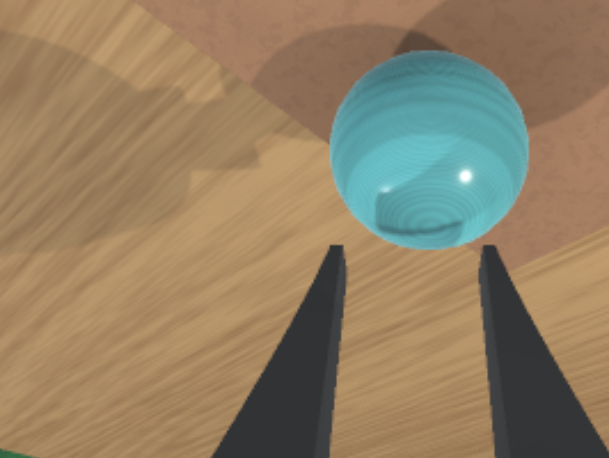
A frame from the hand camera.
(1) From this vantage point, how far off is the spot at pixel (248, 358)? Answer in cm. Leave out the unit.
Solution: 37.8
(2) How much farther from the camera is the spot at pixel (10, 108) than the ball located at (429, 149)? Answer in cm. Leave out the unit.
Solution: 11.1
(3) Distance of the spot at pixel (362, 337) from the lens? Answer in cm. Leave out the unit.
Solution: 34.0
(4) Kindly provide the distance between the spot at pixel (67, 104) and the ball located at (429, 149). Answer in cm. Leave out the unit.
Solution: 16.0
